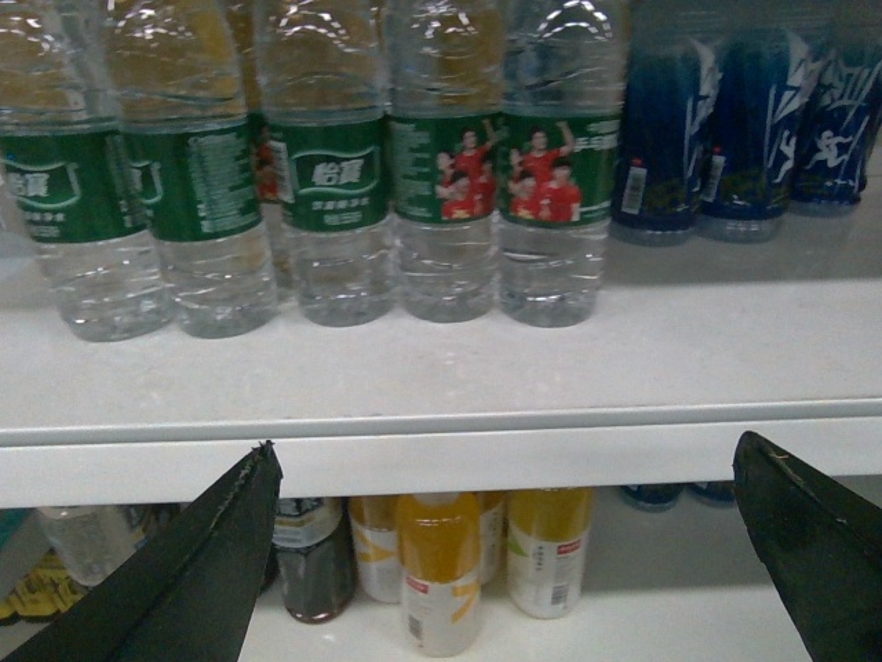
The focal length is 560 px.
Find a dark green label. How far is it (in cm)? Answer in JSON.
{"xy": [195, 178], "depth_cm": 27.1}
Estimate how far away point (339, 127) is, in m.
0.274
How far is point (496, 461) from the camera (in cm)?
25.8
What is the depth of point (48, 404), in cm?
26.8
